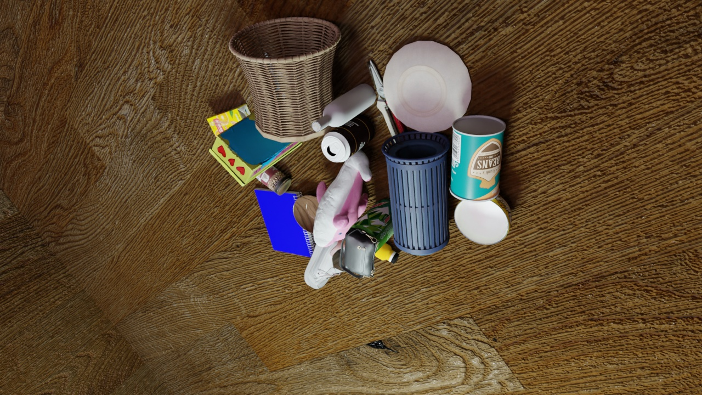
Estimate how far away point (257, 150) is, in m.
1.165
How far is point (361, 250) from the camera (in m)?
1.099
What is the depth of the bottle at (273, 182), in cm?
137.7
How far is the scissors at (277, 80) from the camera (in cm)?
121.7
